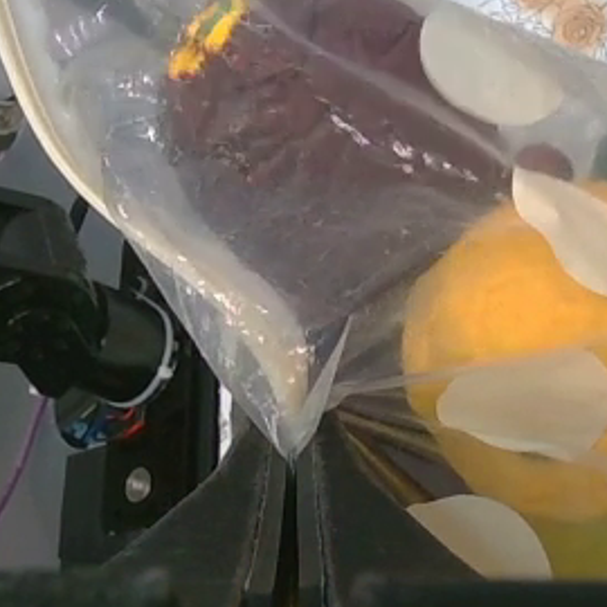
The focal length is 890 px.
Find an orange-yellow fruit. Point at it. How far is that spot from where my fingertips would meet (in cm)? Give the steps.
Where the fingertips would meet: at (295, 418), depth ~ 14.9 cm
Orange-yellow fruit: at (495, 304), depth ~ 14.5 cm
Forward = object depth - fingertip depth = 14.5 - 14.9 = -0.4 cm
Right of the fingertips ~ 3.3 cm
Down from the fingertips ~ -1.9 cm
Total distance = sqrt(forward**2 + right**2 + down**2) = sqrt((-0.4)**2 + 3.3**2 + (-1.9)**2) = 3.8 cm
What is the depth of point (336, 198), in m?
0.153
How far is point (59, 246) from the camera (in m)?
0.449
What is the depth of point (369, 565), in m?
0.079
